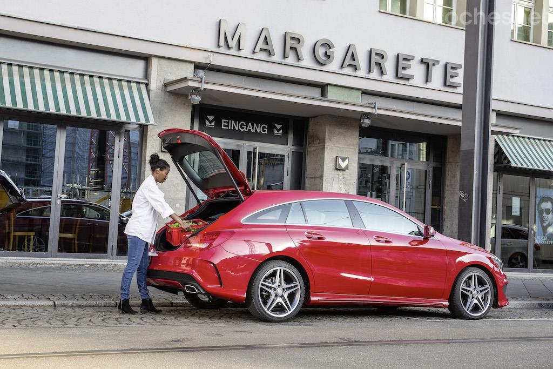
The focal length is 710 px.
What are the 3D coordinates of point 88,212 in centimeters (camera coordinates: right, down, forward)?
(-369, 55, 1388)

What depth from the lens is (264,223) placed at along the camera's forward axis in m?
8.05

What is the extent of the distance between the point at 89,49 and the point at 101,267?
4.23m

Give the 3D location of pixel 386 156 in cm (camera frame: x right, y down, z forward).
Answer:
(274, -70, 1755)

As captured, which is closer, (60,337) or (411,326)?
(60,337)

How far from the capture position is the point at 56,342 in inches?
240

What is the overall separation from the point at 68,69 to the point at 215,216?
625 centimetres

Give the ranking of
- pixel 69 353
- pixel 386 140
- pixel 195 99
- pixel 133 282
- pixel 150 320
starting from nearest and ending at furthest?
1. pixel 69 353
2. pixel 150 320
3. pixel 133 282
4. pixel 195 99
5. pixel 386 140

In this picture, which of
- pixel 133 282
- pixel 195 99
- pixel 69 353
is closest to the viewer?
pixel 69 353

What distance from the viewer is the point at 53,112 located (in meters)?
12.6

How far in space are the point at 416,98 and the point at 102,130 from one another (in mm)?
7609

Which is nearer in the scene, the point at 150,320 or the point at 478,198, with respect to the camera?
the point at 150,320

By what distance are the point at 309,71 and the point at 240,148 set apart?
2295 mm

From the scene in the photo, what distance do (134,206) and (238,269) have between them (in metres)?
1.56

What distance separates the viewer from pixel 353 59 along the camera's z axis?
16219 mm

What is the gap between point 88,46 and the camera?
13680 mm

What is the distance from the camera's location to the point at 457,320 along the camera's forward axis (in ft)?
29.7

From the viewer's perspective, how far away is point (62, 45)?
13.5m

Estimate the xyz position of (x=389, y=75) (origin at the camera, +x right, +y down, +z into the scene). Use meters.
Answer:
(2.66, -2.56, 16.69)

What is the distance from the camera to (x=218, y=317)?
8289mm

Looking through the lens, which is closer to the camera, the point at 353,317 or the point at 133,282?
the point at 353,317

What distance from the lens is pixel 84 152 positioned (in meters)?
13.8

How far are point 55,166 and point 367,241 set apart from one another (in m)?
7.43
